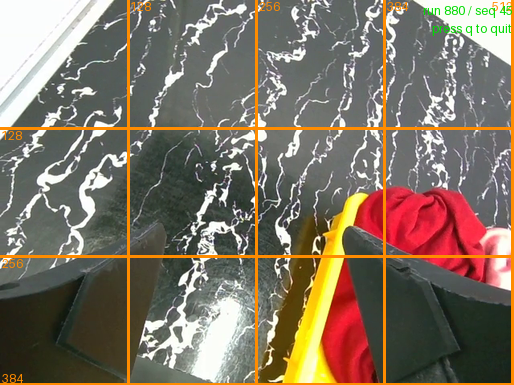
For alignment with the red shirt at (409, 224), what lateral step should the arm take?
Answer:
161 mm right
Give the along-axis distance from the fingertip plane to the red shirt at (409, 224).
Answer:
108 mm
